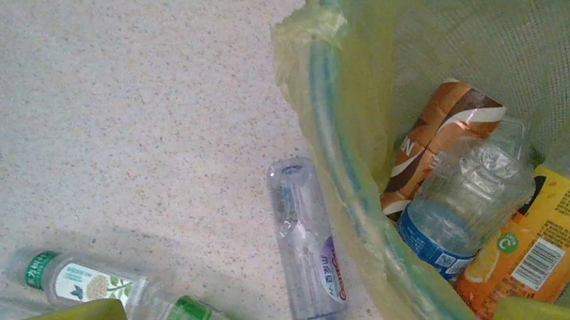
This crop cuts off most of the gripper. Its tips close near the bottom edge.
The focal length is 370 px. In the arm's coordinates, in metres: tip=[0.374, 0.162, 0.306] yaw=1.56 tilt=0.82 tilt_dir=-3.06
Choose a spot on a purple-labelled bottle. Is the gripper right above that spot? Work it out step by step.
Purple-labelled bottle: at (308, 247)
Where the gripper would land: (334, 317)
Offset right in the image ≈ -0.021 m
Offset up in the image ≈ 0.062 m
Image right, in the arm's axes = (cos(yaw), sin(yaw)) = (cos(1.56), sin(1.56)) = (0.011, 1.000)
Image up, in the arm's axes = (-sin(yaw), cos(yaw)) = (-1.000, 0.011)
Move = offset right × image right + offset up × image up = -0.021 × (0.011, 1.000) + 0.062 × (-1.000, 0.011) = (-0.062, -0.020) m
Goal = tip + move = (0.374, 0.162) + (-0.062, -0.020) = (0.312, 0.142) m
Distance to move = √((-0.062)² + (-0.020)²) = 0.065 m
Lined up (within 0.02 m)? 0.065 ≥ 0.02, so no
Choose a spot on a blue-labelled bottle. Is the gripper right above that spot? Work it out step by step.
Blue-labelled bottle: at (460, 204)
Where the gripper would land: (334, 317)
Offset right in the image ≈ 0.108 m
Offset up in the image ≈ 0.086 m
Image right, in the arm's axes = (cos(yaw), sin(yaw)) = (cos(1.56), sin(1.56)) = (0.011, 1.000)
Image up, in the arm's axes = (-sin(yaw), cos(yaw)) = (-1.000, 0.011)
Move = offset right × image right + offset up × image up = 0.108 × (0.011, 1.000) + 0.086 × (-1.000, 0.011) = (-0.085, 0.109) m
Goal = tip + move = (0.374, 0.162) + (-0.085, 0.109) = (0.289, 0.271) m
Distance to move = √((-0.085)² + 0.109²) = 0.138 m
Lined up (within 0.02 m)? 0.138 ≥ 0.02, so no
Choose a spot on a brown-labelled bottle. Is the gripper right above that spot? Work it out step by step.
Brown-labelled bottle: at (437, 138)
Where the gripper would land: (334, 317)
Offset right in the image ≈ 0.093 m
Offset up in the image ≈ 0.140 m
Image right, in the arm's axes = (cos(yaw), sin(yaw)) = (cos(1.56), sin(1.56)) = (0.011, 1.000)
Image up, in the arm's axes = (-sin(yaw), cos(yaw)) = (-1.000, 0.011)
Move = offset right × image right + offset up × image up = 0.093 × (0.011, 1.000) + 0.140 × (-1.000, 0.011) = (-0.139, 0.095) m
Goal = tip + move = (0.374, 0.162) + (-0.139, 0.095) = (0.235, 0.257) m
Distance to move = √((-0.139)² + 0.095²) = 0.168 m
Lined up (within 0.02 m)? 0.168 ≥ 0.02, so no
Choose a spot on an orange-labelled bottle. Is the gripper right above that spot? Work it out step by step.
Orange-labelled bottle: at (536, 232)
Where the gripper would land: (334, 317)
Offset right in the image ≈ 0.143 m
Offset up in the image ≈ 0.053 m
Image right, in the arm's axes = (cos(yaw), sin(yaw)) = (cos(1.56), sin(1.56)) = (0.011, 1.000)
Image up, in the arm's axes = (-sin(yaw), cos(yaw)) = (-1.000, 0.011)
Move = offset right × image right + offset up × image up = 0.143 × (0.011, 1.000) + 0.053 × (-1.000, 0.011) = (-0.051, 0.144) m
Goal = tip + move = (0.374, 0.162) + (-0.051, 0.144) = (0.323, 0.306) m
Distance to move = √((-0.051)² + 0.144²) = 0.153 m
Lined up (within 0.02 m)? 0.153 ≥ 0.02, so no
